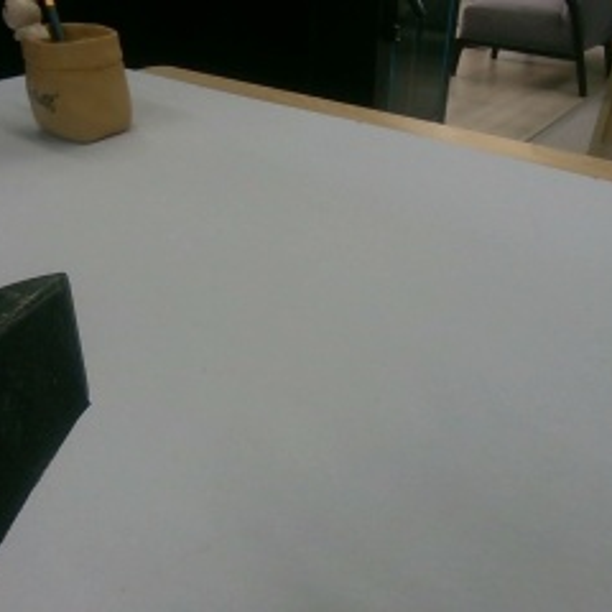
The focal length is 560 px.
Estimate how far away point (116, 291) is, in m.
0.28
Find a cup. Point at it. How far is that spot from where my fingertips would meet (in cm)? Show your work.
Where the fingertips would meet: at (362, 338), depth ≈ 11.2 cm
Cup: at (77, 82), depth ≈ 42.3 cm
Ahead = object depth - fingertip depth = 42.3 - 11.2 = 31.1 cm
Right of the fingertips ≈ -19.3 cm
Down from the fingertips ≈ -17.8 cm
Total distance = sqrt(ahead^2 + right^2 + down^2) = sqrt(31.1^2 + (-19.3)^2 + (-17.8)^2) = 40.7 cm
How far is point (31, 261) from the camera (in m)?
0.30
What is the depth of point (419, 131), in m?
0.53
